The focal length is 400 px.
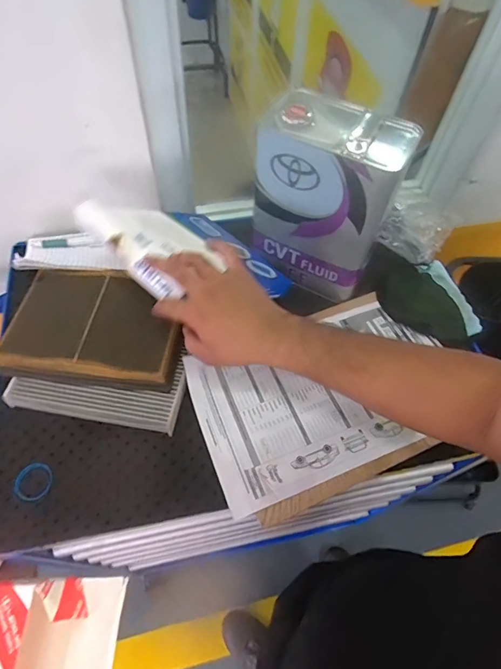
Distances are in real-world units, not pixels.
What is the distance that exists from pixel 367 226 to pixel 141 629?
1209 mm

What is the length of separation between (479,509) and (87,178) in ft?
4.851

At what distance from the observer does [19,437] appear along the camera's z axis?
0.506 metres

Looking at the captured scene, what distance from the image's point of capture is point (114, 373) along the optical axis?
1.624ft

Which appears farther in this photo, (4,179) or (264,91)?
(264,91)

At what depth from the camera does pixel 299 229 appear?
558 mm

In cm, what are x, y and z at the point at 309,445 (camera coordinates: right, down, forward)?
(7.3, 13.7, 50.1)

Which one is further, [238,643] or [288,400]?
[238,643]

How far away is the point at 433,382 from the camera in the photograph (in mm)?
382

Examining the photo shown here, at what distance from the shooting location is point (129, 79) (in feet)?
1.634

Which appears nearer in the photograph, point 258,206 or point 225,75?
point 258,206

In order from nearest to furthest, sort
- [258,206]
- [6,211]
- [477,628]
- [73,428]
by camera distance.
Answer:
[477,628] < [73,428] < [258,206] < [6,211]

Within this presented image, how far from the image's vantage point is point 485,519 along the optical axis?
4.378 ft

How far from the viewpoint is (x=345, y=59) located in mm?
993

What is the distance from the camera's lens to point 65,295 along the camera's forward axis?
54.7 cm

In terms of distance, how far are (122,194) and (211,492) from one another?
449mm

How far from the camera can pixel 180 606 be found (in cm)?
116.4

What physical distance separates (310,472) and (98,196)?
503mm

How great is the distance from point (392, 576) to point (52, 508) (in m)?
0.392

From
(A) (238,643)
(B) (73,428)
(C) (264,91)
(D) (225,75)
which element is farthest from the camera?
(D) (225,75)

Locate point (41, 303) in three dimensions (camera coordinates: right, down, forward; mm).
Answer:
(-277, -40, 535)

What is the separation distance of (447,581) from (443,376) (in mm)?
238

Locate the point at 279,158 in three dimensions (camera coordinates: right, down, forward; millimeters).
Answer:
(35, -212, 488)
